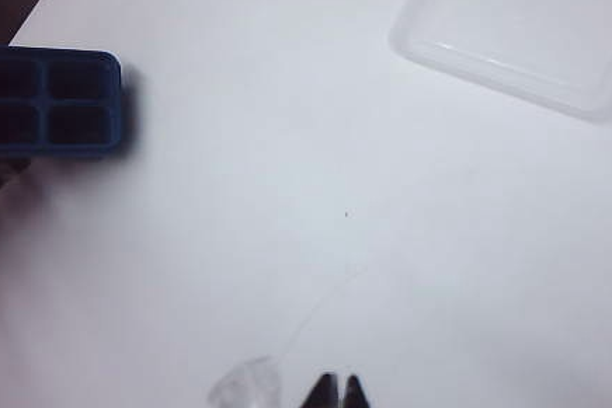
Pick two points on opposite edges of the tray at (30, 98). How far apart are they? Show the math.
Physical size ≈ 5.9 cm
Edges: (35, 48), (35, 157)
Apparent size = 157 - 48 = 109 px
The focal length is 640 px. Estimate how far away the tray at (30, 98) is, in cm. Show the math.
Distance = focal length × physical size / apparent size = 640 × 5.9 / 109 = 34.6 cm
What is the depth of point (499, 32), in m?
0.29
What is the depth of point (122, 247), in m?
0.34
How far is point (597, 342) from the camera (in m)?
0.23
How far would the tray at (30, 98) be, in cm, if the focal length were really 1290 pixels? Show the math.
Distance = focal length × physical size / apparent size = 1290 × 5.9 / 109 = 69.8 cm
